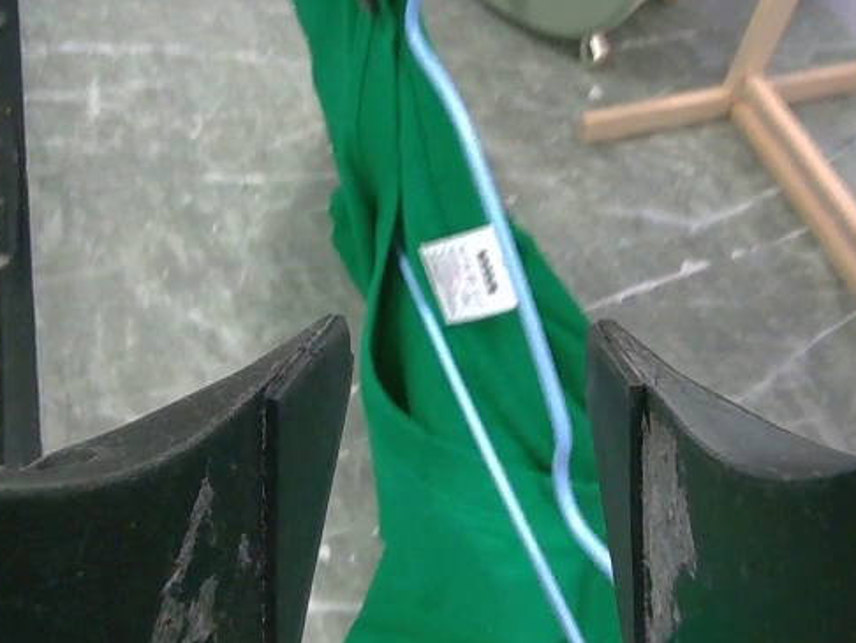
required lateral move for the t-shirt seen at (446, 534):
Left
